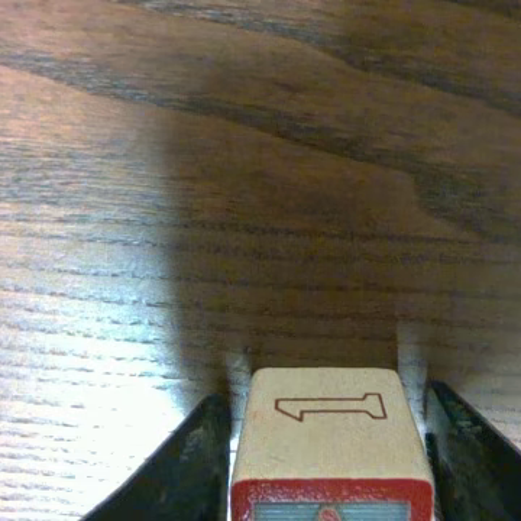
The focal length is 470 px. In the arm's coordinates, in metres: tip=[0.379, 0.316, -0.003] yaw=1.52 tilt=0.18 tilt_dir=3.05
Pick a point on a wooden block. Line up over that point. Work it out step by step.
Wooden block: pixel (326, 436)
Spot straight below the gripper: (312, 430)
Offset right in the image ≈ 0.002 m
Offset up in the image ≈ 0.010 m
Image right, in the arm's axes = (cos(yaw), sin(yaw)) = (cos(1.52), sin(1.52)) = (0.051, 0.999)
Image up, in the arm's axes = (-sin(yaw), cos(yaw)) = (-0.999, 0.051)
Move = offset right · image right + offset up · image up = 0.002 · (0.051, 0.999) + 0.010 · (-0.999, 0.051) = (-0.010, 0.003) m
Goal = tip + move = (0.379, 0.316) + (-0.010, 0.003) = (0.369, 0.319) m
Length of the move = √((-0.010)² + 0.003²) = 0.010 m
Lined up before the move (within 0.02 m)? 0.010 < 0.02, so yes
